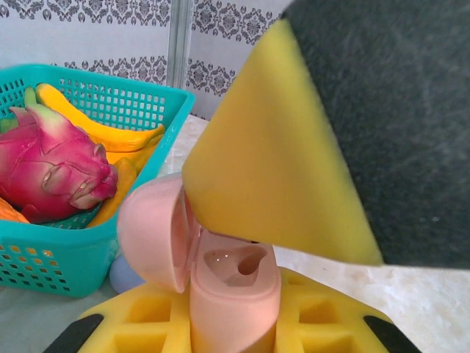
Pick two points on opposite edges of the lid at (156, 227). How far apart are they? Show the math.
Physical size ≈ 2.7 cm
Opposite edges: (141, 185), (181, 292)
Size in pixels = √((181 - 141)² + (292 - 185)²) = 114 px
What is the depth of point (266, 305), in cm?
6.1
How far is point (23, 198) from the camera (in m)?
0.26
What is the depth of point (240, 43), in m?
0.64
